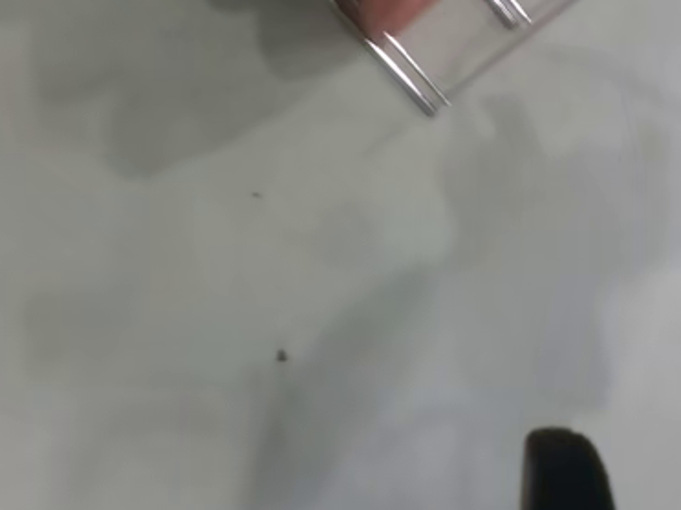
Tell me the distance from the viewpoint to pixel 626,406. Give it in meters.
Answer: 0.522 m
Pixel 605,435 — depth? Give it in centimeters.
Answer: 50.7 cm
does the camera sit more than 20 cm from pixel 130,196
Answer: Yep
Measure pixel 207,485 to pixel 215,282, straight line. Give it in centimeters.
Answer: 7.6 cm
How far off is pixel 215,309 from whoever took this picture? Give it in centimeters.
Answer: 41.8 cm
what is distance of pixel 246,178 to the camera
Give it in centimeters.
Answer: 44.6 cm
